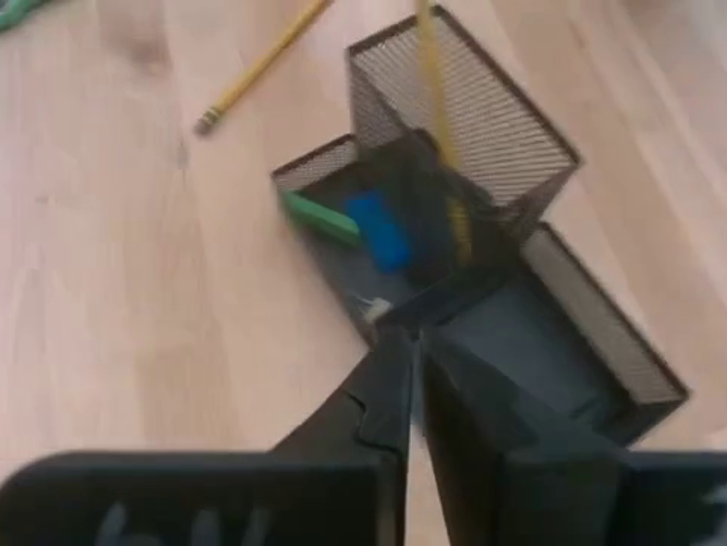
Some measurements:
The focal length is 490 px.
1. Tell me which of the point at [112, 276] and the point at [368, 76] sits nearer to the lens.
point at [368, 76]
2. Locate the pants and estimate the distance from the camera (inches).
not in this picture
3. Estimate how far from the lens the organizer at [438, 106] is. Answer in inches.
9.0
